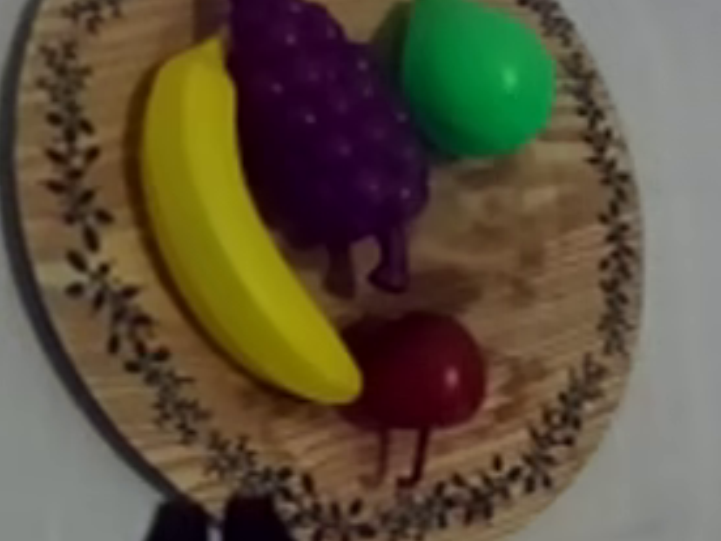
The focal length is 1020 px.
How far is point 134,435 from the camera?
1.175 feet

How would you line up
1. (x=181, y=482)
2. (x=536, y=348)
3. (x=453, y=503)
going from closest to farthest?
(x=181, y=482)
(x=453, y=503)
(x=536, y=348)

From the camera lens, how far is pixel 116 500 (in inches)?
14.12

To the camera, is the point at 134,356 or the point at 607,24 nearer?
the point at 134,356

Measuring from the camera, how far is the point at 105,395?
1.167ft

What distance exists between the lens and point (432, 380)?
0.403 meters

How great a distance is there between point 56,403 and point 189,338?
5.7 centimetres

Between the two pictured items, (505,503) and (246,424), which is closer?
(246,424)

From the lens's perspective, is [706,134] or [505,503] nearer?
[505,503]

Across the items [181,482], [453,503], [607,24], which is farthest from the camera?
[607,24]

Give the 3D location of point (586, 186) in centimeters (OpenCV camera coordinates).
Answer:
(12.0, -4.5, 52.6)

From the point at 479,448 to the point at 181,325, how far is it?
15.1 cm

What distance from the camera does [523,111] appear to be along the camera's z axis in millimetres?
438

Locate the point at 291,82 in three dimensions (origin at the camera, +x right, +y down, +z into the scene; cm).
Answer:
(-2.6, -7.3, 39.0)

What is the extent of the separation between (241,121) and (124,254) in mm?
70

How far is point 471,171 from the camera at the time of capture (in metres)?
0.490

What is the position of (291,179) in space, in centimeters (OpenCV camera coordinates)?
(-2.7, -3.5, 39.3)

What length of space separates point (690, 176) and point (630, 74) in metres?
0.071

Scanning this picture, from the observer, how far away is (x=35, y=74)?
0.366 m

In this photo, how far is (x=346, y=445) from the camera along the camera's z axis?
412 mm

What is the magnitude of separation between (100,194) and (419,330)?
137 millimetres

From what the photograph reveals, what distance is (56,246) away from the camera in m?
0.357

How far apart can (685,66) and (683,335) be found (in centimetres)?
17.9
